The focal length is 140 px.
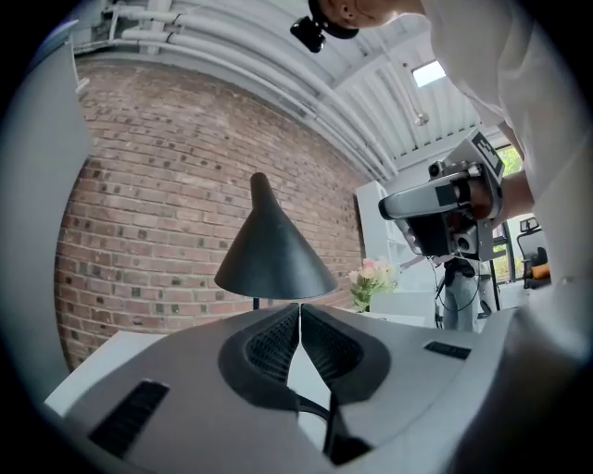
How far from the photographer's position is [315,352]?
0.08 m

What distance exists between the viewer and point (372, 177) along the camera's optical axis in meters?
2.39

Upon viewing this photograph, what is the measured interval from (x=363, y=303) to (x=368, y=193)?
1351 millimetres

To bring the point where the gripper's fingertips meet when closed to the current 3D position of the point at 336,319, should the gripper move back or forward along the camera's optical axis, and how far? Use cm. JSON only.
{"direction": "back", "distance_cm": 3.4}

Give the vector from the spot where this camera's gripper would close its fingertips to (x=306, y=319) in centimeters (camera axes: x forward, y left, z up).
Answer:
(-1.5, 0.3, -1.0)

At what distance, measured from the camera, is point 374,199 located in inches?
53.85

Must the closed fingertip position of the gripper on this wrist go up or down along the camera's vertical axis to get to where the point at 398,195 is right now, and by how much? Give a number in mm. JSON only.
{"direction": "up", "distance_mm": 92}

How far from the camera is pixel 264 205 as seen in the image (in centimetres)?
20.1

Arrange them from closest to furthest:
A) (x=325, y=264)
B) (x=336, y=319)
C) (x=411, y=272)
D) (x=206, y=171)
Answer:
(x=336, y=319)
(x=206, y=171)
(x=325, y=264)
(x=411, y=272)

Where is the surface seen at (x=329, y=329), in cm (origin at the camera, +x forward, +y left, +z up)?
(7.1, -1.7, -5.4)

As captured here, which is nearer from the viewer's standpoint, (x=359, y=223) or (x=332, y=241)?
(x=332, y=241)

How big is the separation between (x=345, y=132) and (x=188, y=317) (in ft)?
7.12

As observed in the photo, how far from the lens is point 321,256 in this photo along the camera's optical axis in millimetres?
1035

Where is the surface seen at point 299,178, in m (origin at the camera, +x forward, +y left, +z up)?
(1.065, -0.005, 0.456)

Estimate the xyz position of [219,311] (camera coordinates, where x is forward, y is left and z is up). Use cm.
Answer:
(53.5, 36.1, -34.5)

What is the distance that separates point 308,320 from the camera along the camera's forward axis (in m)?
0.09

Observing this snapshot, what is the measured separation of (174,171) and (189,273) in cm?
48.6

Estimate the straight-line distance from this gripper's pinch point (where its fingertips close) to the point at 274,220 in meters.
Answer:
0.10

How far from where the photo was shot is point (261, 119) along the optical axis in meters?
0.93

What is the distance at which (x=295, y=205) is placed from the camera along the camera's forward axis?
969 millimetres

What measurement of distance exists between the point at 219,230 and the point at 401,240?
6.977ft

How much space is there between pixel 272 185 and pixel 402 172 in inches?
106.96

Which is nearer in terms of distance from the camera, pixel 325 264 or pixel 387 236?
pixel 325 264

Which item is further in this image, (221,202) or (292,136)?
(292,136)

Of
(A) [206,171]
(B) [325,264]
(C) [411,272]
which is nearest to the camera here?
(A) [206,171]

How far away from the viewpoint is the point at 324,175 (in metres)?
1.32

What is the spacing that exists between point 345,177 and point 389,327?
1.83 meters
